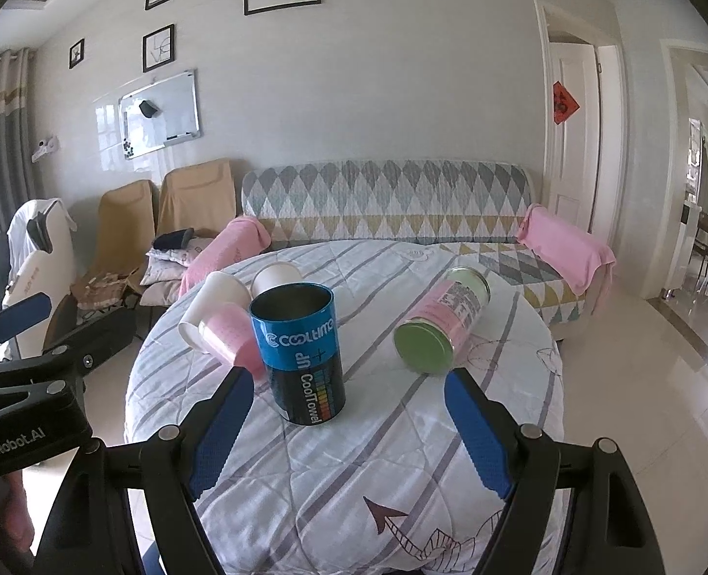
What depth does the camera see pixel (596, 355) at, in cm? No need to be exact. 117 cm.
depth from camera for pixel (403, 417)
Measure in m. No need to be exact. 0.24 m.
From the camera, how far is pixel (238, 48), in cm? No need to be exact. 112 cm.
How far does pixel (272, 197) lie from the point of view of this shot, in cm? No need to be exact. 137 cm.
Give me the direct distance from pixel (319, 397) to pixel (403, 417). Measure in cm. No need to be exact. 8 cm.
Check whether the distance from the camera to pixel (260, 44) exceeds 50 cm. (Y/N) Y.
